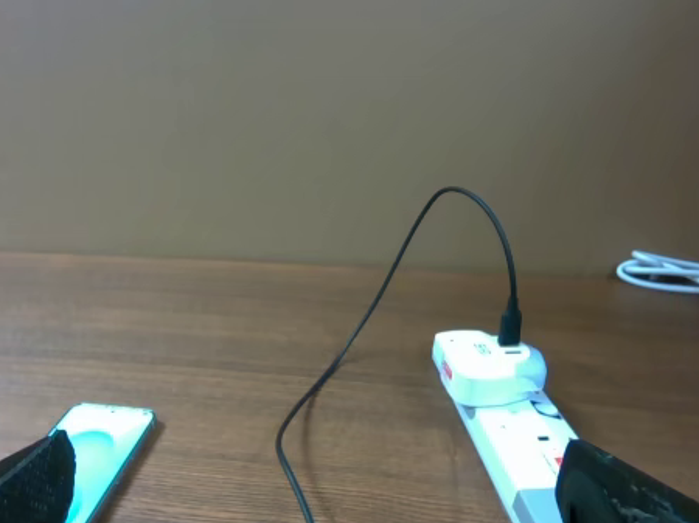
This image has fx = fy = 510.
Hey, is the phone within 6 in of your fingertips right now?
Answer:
no
